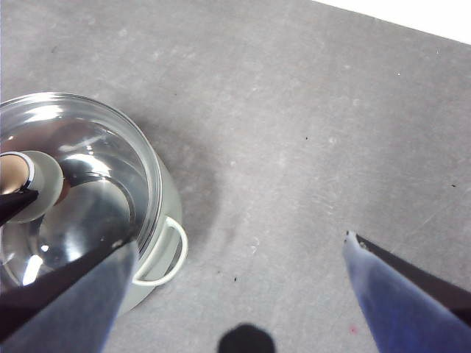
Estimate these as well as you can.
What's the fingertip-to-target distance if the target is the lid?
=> 37 centimetres
